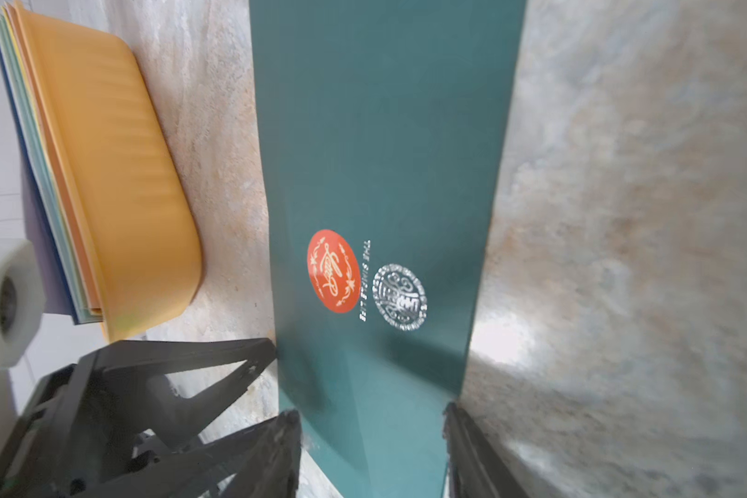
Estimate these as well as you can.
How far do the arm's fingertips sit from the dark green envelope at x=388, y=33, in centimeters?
10.5
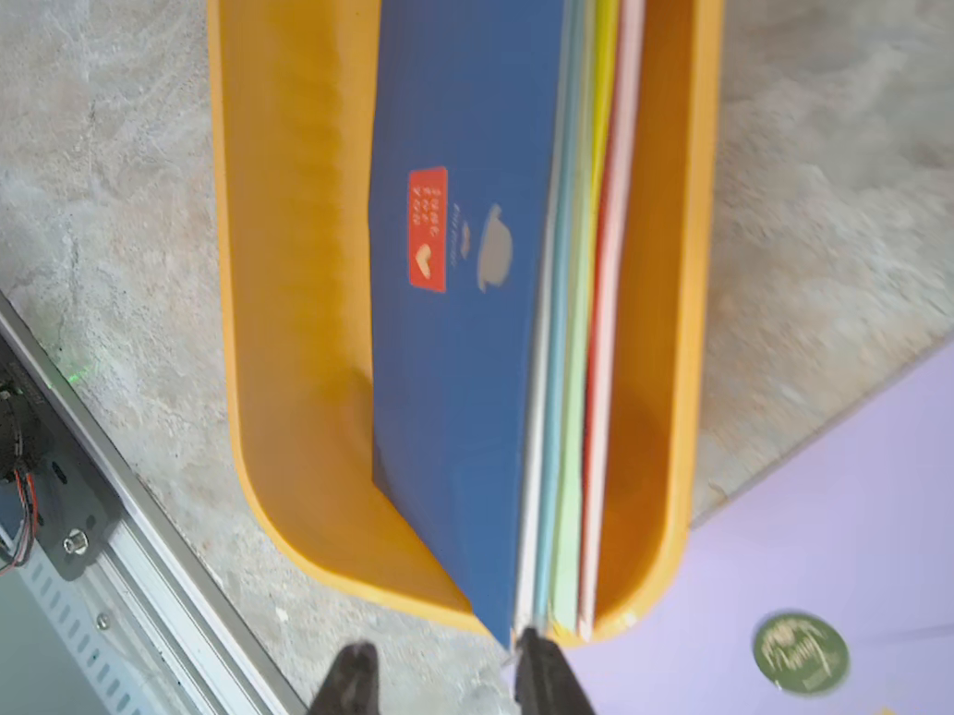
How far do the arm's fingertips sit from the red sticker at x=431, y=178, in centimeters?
15.2
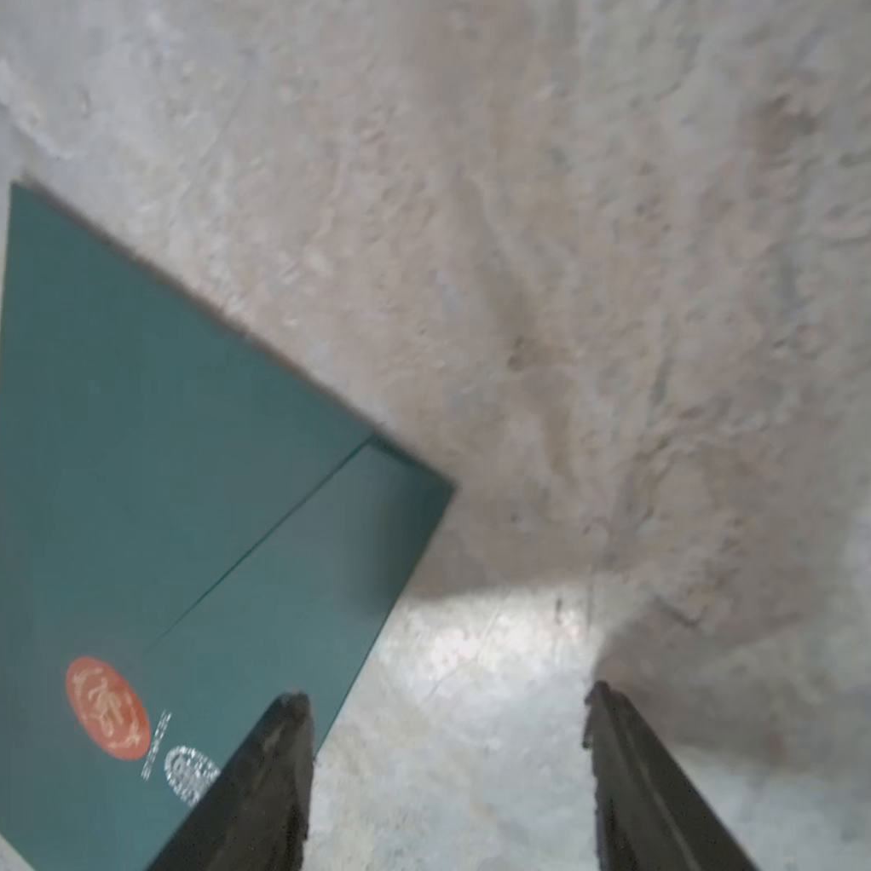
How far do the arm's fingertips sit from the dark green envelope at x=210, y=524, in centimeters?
6.5
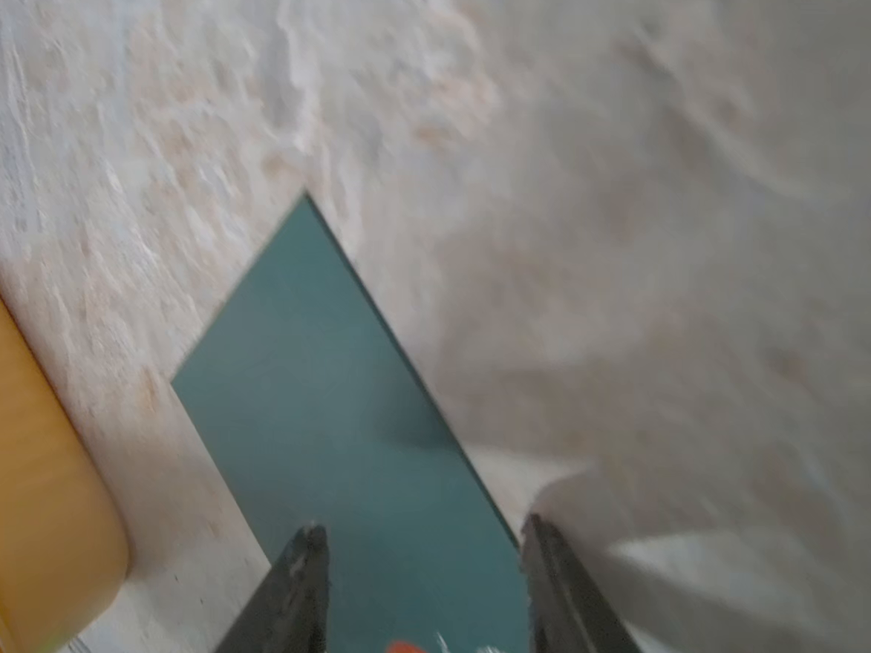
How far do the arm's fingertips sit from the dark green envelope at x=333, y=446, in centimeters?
4.3
